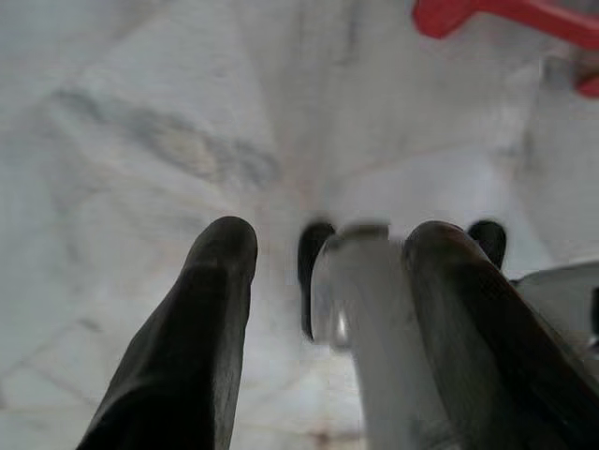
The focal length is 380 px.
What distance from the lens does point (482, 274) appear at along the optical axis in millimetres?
74

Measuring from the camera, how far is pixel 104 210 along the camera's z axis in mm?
626

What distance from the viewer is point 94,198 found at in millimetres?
623

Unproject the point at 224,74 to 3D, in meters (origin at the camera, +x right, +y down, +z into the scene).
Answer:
(-0.120, -0.239, 0.594)

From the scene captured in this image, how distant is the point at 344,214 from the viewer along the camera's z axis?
0.624 metres

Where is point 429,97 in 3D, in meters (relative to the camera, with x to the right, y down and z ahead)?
(0.205, -0.203, 0.596)

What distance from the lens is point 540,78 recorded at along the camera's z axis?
1.940 feet

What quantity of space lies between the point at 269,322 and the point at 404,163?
0.349m

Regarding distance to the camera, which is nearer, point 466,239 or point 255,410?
point 466,239

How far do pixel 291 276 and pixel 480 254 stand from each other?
565mm

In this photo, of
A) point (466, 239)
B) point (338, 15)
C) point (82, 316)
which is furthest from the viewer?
point (82, 316)

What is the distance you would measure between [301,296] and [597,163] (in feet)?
1.749

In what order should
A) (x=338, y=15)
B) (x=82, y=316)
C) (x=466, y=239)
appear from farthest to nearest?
1. (x=82, y=316)
2. (x=338, y=15)
3. (x=466, y=239)

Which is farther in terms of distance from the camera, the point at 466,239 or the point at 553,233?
the point at 553,233

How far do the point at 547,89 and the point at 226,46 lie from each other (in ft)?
1.682

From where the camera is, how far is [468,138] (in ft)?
1.986

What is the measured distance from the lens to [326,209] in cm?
62.3

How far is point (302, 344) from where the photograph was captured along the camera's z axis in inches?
25.70

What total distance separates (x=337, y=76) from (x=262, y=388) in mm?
542

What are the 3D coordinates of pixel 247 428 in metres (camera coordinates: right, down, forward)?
(-0.095, 0.366, 0.679)

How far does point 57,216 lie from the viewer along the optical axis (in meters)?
0.627

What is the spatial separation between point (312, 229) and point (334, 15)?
1.100ft

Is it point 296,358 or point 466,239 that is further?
point 296,358
